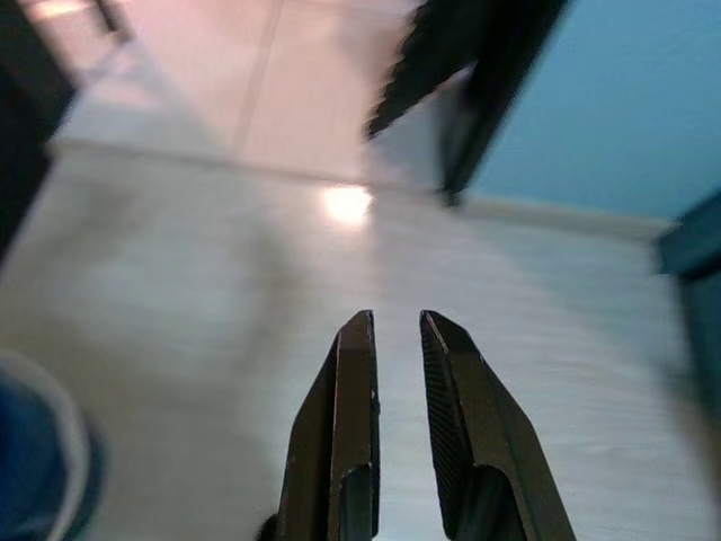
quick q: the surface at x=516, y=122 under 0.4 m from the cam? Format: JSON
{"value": false}
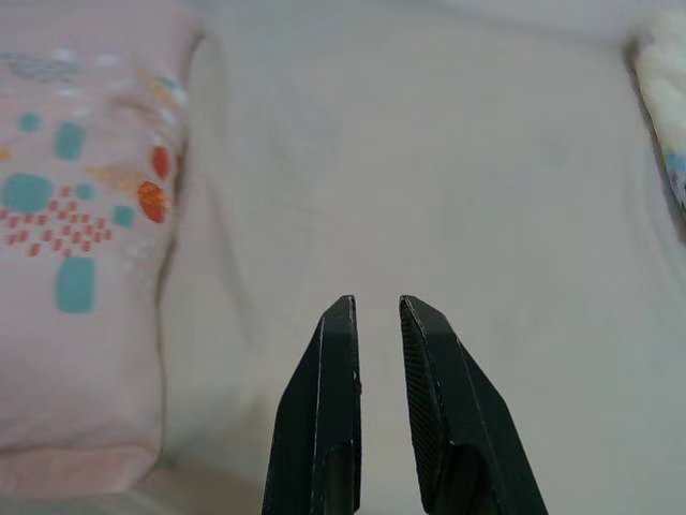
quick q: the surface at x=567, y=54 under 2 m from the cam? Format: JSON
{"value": true}
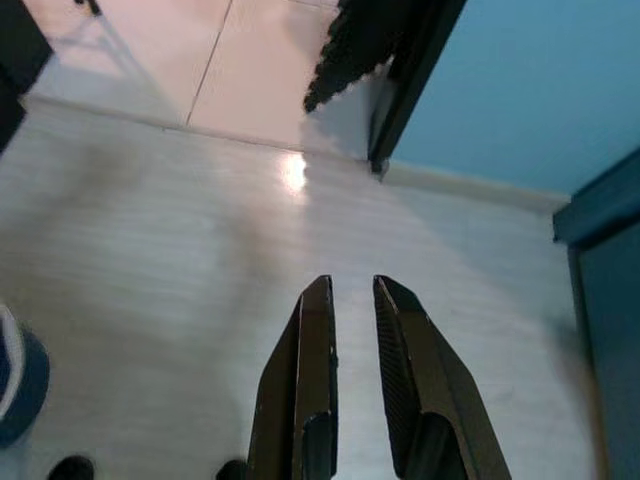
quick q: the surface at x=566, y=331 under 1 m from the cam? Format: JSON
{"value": true}
